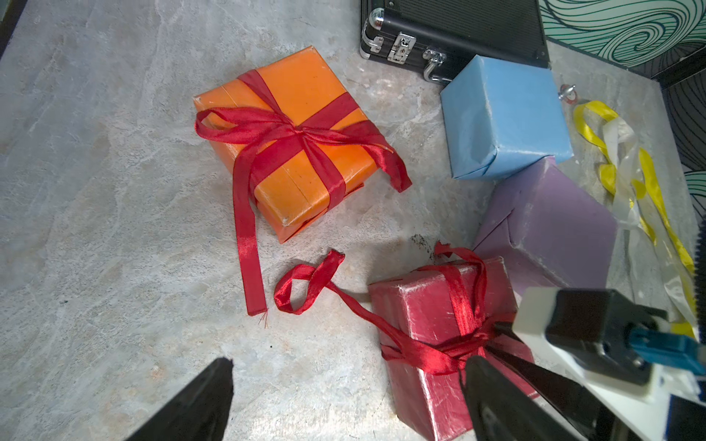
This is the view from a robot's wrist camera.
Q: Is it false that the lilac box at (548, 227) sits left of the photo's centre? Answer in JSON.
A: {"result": "yes"}
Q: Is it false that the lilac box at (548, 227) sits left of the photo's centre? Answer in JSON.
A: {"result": "yes"}
